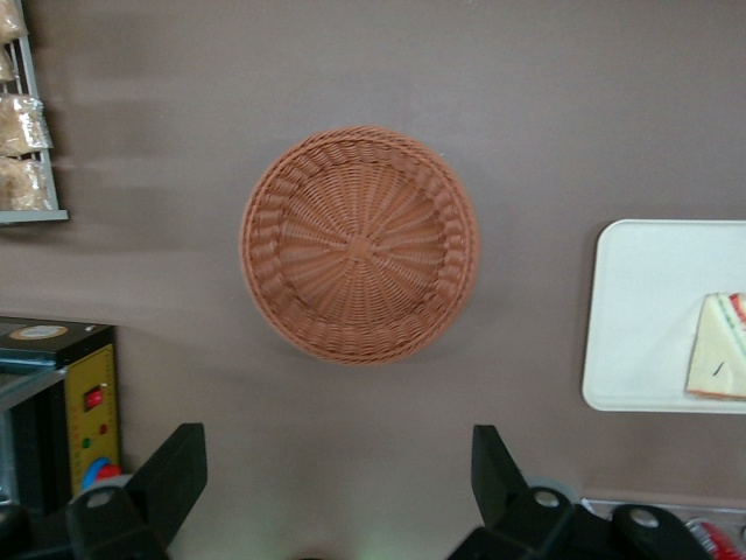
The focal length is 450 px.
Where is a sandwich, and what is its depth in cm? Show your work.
Position in the image: (720, 363)
Opposite edges: (715, 293), (715, 397)
Apparent size = 397 - 293 = 104 px
Real size ≈ 14.7 cm
Distance from the camera = focal length * real size / apparent size = 450 * 14.7 / 104 = 63.6 cm
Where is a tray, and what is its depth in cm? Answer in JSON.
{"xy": [652, 315], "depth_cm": 60.8}
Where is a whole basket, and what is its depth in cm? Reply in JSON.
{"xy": [359, 245], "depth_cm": 59.2}
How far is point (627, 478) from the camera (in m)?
0.659
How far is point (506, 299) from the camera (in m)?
0.613
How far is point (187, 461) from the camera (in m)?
0.135
